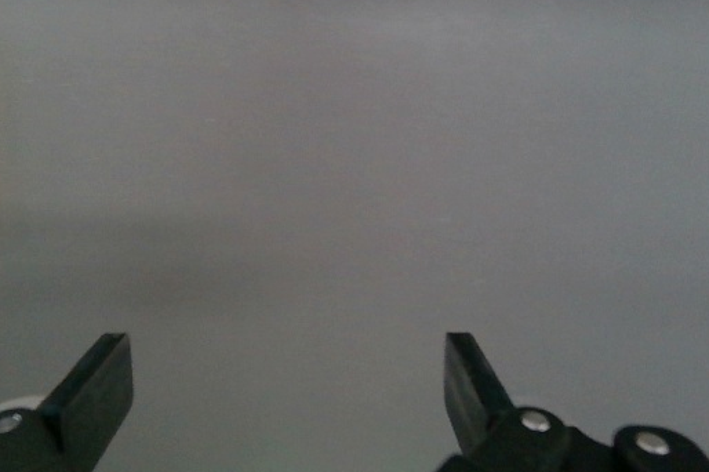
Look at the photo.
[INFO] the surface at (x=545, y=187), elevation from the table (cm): 0.0
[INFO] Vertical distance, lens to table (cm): 60.5
